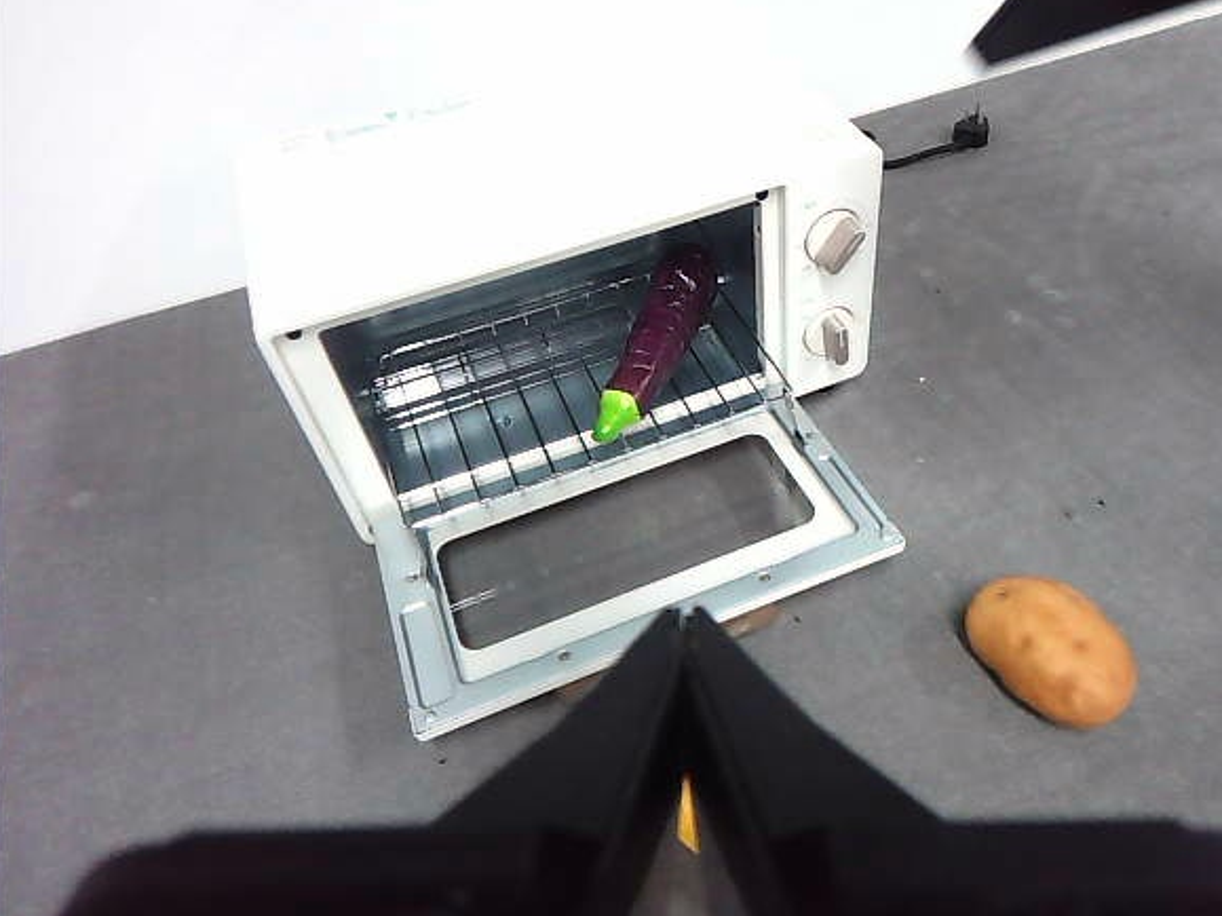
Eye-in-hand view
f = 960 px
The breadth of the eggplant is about 37 millimeters.
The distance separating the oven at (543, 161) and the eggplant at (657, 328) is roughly 122 millimeters.
